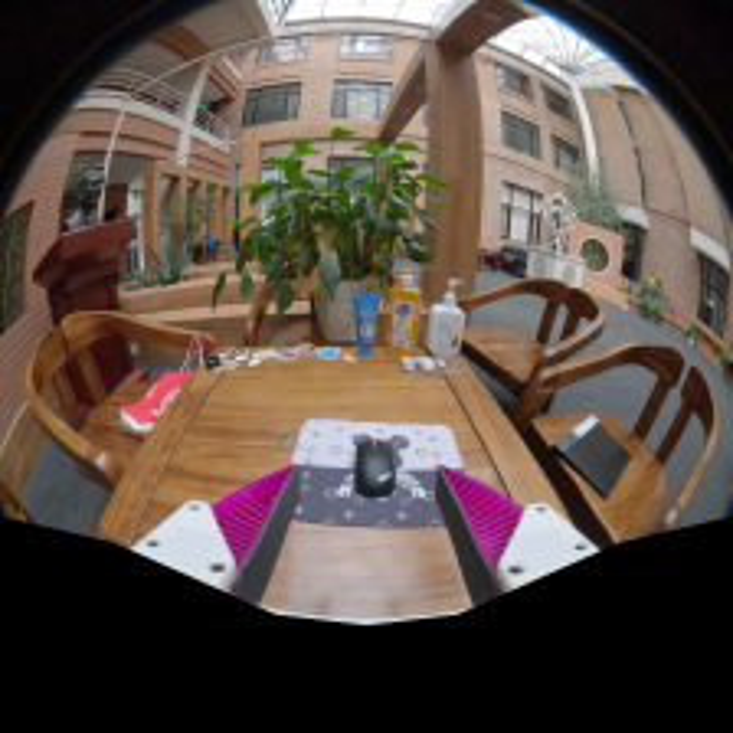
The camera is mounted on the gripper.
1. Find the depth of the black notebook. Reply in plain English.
The black notebook has a depth from the camera of 59.2 cm.
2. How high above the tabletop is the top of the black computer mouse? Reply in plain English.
The top of the black computer mouse is 3.1 cm above the tabletop.
